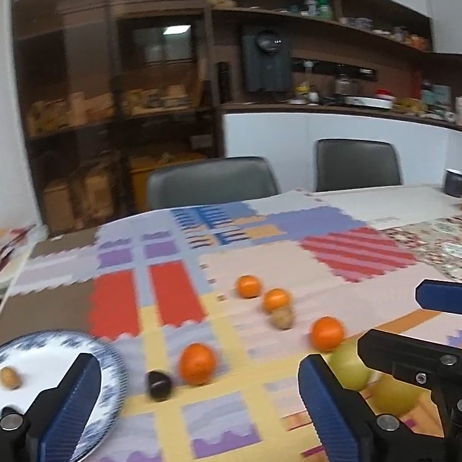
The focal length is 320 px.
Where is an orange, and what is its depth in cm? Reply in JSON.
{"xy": [198, 361], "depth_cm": 30.0}
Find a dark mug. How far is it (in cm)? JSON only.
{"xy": [453, 179], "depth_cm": 80.6}
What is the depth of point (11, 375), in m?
0.303
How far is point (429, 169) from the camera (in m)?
1.532
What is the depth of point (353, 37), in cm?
140.5
